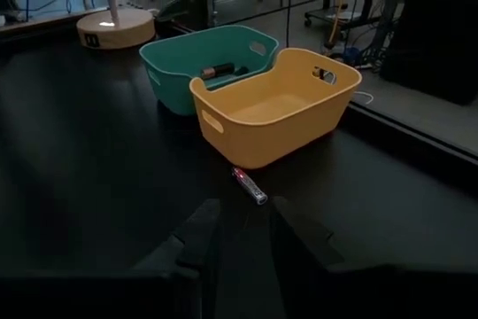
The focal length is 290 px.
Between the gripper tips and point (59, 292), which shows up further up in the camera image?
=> the gripper tips
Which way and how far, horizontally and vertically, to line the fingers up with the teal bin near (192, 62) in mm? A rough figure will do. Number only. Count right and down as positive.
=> [-38, -43]
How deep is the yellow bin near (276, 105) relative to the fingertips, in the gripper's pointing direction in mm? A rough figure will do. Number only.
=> 254
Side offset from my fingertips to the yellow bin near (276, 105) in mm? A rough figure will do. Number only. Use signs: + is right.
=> +67
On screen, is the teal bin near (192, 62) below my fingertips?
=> no
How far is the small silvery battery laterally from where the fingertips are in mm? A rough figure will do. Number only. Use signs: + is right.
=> +20
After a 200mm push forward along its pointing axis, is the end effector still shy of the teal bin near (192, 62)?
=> yes
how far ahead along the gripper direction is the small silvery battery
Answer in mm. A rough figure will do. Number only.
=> 124
